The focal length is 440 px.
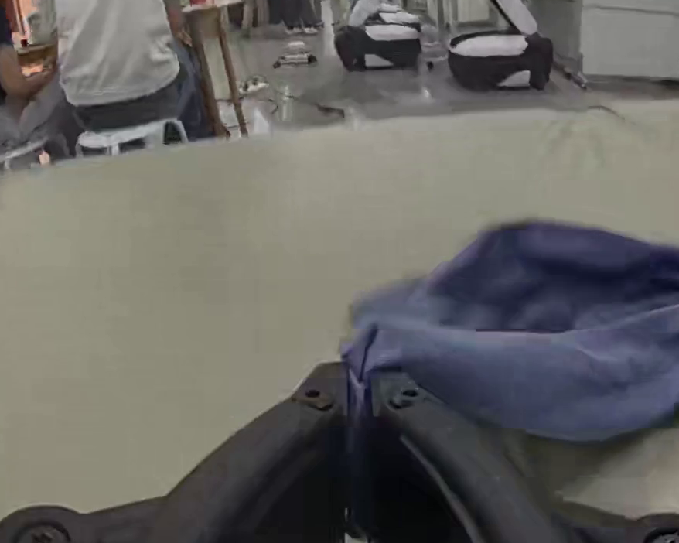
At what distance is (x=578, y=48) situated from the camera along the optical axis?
8.189ft

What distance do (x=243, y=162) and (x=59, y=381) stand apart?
0.52 m

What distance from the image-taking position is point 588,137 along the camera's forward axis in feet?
2.43

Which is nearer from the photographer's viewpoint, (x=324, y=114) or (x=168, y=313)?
(x=168, y=313)

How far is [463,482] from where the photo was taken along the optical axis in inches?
2.87

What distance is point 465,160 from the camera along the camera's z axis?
70.1cm

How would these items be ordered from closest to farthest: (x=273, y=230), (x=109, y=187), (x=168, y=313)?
(x=168, y=313) → (x=273, y=230) → (x=109, y=187)

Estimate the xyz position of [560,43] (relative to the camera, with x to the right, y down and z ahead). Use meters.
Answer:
(1.694, -1.663, 2.735)

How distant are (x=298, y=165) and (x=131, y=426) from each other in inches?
20.61

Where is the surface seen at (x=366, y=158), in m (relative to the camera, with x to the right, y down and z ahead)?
(0.046, -0.196, 0.744)

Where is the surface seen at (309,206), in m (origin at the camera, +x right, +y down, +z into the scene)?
(-0.043, -0.093, 0.623)

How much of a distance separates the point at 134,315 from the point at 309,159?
429mm

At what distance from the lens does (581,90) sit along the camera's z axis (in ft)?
8.17

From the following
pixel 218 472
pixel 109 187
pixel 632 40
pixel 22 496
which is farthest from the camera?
pixel 632 40

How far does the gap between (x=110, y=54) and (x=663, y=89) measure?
3362 mm

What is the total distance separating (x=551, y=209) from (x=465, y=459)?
55.7 cm

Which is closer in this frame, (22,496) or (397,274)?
(22,496)

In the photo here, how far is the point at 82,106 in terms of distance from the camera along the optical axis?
3.543 ft

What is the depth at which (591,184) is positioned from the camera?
594mm

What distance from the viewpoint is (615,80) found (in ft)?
8.44

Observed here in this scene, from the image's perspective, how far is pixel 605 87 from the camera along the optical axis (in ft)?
8.13

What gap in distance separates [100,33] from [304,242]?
3.043ft
